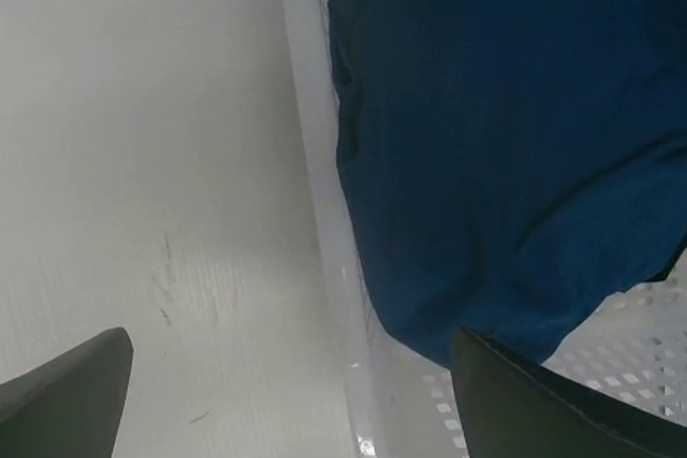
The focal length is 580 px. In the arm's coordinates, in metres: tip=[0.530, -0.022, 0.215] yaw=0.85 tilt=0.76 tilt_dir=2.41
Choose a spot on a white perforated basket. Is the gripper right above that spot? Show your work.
White perforated basket: at (667, 347)
Where the gripper would land: (290, 257)
Gap right in the image ≈ 0.233 m
Gap up in the image ≈ -0.055 m
Image right, in the arm's axes = (cos(yaw), sin(yaw)) = (cos(0.85), sin(0.85)) = (0.660, 0.751)
Image up, in the arm's axes = (-sin(yaw), cos(yaw)) = (-0.751, 0.660)
Move = gap right · image right + gap up · image up = 0.233 · (0.660, 0.751) + (-0.055) · (-0.751, 0.660) = (0.195, 0.139) m
New position = tip + move = (0.530, -0.022) + (0.195, 0.139) = (0.725, 0.117) m
Length of the move = √(0.195² + 0.139²) = 0.239 m
Lined up (within 0.02 m)? 0.239 ≥ 0.02, so no
